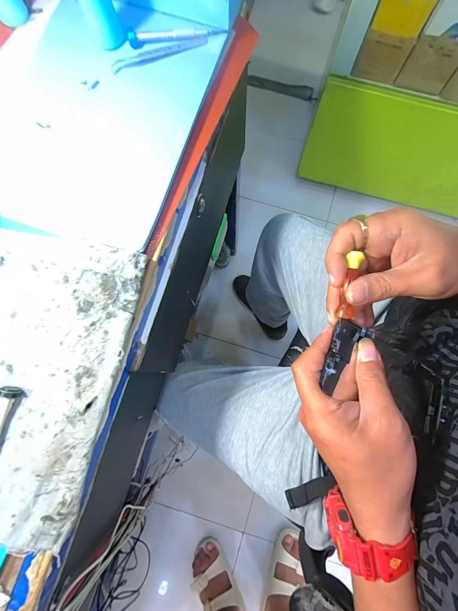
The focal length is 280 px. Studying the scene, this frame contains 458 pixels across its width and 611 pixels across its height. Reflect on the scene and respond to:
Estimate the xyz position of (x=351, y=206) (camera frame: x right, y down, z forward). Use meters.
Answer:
(0.532, -0.418, 1.214)

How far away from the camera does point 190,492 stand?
998 millimetres

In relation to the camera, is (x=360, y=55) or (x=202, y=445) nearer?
(x=202, y=445)

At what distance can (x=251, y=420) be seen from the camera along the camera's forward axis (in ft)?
1.532

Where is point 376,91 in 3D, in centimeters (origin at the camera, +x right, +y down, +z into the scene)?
(40.9, -58.9, 79.2)

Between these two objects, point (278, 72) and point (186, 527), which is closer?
point (186, 527)

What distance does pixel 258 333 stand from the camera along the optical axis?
110.4cm

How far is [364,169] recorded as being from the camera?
3.489 feet

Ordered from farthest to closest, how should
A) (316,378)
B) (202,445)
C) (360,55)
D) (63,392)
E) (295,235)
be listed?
(360,55)
(295,235)
(202,445)
(63,392)
(316,378)

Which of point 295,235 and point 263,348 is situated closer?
point 295,235

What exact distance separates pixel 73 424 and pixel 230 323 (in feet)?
2.842

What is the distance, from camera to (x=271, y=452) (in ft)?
1.429

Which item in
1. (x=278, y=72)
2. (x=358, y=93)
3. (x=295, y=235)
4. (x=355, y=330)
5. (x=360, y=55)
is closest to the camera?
(x=355, y=330)

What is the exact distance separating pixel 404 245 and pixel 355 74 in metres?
0.848

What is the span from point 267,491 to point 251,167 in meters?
1.221

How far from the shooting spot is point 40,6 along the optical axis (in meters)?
0.376

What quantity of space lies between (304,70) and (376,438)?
1.805 meters

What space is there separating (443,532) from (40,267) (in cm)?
42.3

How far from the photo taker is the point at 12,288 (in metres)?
0.298

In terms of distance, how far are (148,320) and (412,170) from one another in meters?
1.116

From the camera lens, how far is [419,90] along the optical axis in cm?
76.0

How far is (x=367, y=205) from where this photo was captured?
121.7 cm

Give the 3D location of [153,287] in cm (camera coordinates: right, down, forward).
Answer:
(-8.4, -1.8, 32.0)
